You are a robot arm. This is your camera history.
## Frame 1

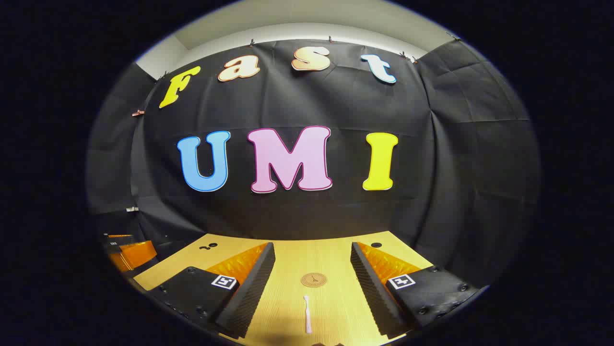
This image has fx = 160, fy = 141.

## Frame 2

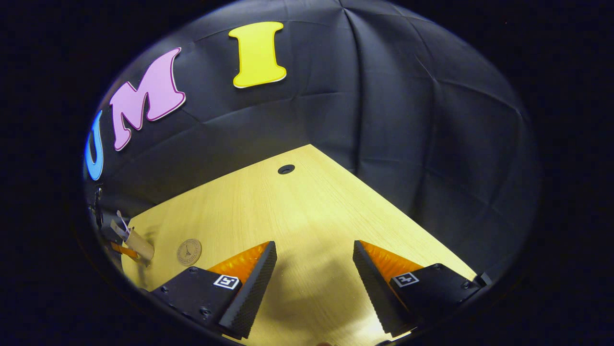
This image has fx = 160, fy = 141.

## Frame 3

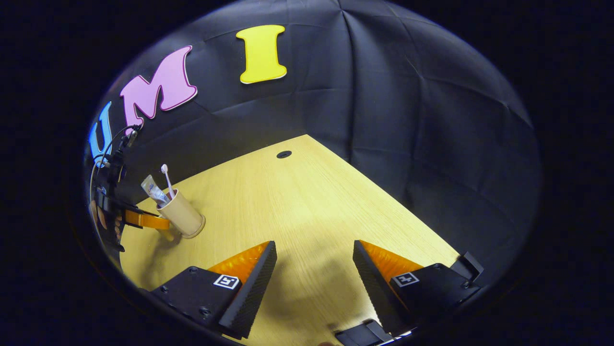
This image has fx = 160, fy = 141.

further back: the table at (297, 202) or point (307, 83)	point (307, 83)
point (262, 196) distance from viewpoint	350 millimeters
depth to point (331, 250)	208 millimeters
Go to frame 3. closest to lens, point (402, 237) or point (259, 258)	point (259, 258)
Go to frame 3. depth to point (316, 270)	181 millimeters
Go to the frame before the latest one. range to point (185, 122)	335 millimeters
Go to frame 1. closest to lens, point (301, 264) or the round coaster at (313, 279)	the round coaster at (313, 279)
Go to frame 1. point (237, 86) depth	584 millimeters
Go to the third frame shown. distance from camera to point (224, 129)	488 millimeters
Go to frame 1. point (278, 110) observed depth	617 millimeters
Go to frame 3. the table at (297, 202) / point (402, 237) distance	216 millimeters
